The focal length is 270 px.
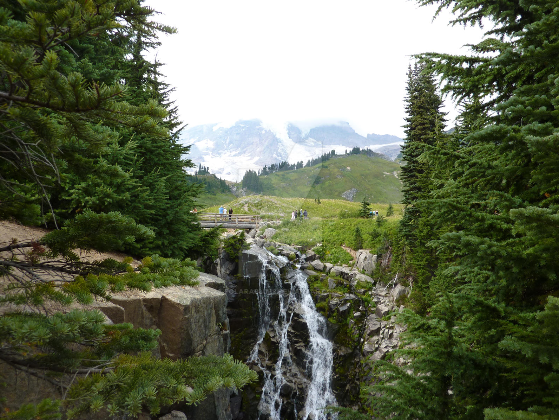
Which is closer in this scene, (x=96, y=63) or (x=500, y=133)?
(x=500, y=133)

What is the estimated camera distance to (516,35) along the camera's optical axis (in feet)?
14.4

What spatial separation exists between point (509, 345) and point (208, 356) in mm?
3651

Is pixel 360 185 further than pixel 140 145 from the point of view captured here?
Yes

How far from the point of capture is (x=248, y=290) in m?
17.9

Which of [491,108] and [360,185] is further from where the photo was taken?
[360,185]

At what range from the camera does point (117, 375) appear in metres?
2.58

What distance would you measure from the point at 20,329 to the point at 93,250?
8646mm

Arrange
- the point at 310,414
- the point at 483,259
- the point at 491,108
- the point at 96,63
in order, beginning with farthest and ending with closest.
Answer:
the point at 310,414 > the point at 96,63 > the point at 491,108 > the point at 483,259

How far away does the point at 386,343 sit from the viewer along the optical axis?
49.5ft

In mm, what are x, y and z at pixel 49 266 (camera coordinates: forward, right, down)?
(3018, -2545, 628)

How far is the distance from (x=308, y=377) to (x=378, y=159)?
72.3ft

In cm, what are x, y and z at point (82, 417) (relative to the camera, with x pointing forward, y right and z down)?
(426, -308, 324)

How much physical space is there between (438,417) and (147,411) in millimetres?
6164

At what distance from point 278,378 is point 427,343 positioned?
13.3 m

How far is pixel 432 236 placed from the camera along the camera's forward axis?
582 inches

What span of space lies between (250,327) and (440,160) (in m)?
15.3

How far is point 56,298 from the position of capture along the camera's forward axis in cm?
262

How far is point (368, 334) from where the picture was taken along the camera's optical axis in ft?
52.3

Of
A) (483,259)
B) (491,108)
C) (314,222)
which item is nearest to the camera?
(483,259)

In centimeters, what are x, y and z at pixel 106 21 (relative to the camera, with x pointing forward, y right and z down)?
(263, -167, -181)

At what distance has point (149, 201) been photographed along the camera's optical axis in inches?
397

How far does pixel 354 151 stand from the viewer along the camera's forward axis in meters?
35.2
